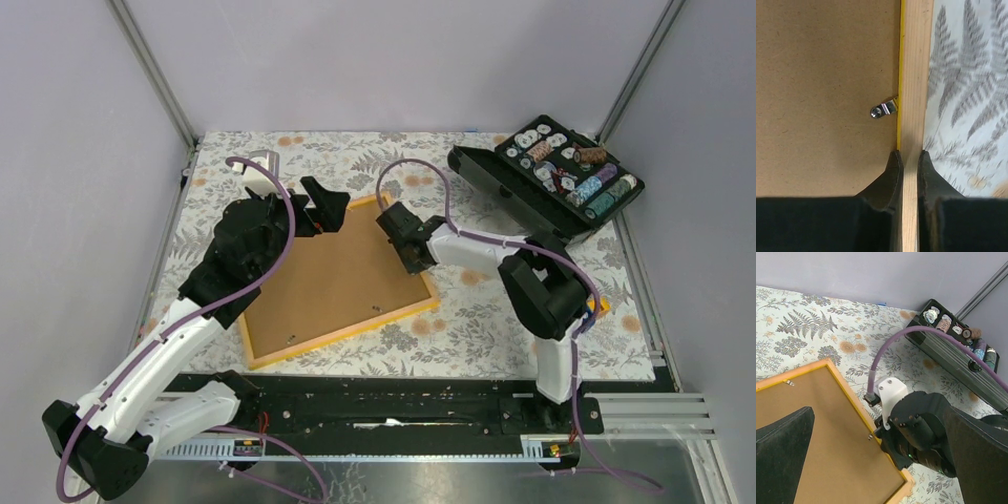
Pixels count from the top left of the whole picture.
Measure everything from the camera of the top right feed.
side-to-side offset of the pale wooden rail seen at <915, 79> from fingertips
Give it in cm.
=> right by 0.3 cm
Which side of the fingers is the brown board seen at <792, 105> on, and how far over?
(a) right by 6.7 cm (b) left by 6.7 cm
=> b
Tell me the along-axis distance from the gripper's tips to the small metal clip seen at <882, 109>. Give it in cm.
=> 1.6 cm
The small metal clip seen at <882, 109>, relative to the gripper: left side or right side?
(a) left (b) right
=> a
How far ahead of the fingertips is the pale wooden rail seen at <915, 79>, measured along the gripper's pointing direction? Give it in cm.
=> 2.2 cm
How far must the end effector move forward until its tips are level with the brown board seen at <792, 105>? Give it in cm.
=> 1.0 cm
